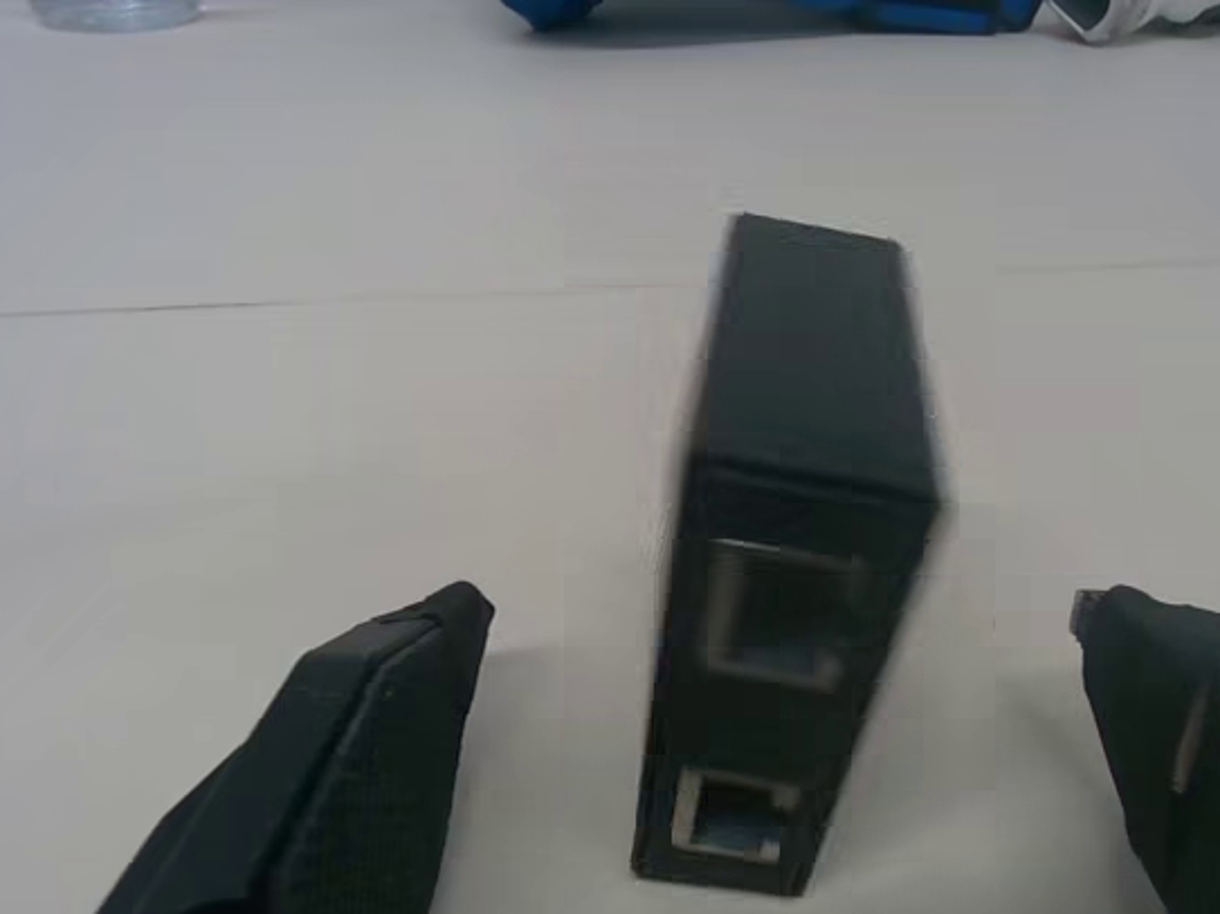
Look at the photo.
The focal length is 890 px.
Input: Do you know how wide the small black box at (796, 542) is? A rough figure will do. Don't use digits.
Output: twenty millimetres
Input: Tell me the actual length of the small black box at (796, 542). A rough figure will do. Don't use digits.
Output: seventy-three millimetres
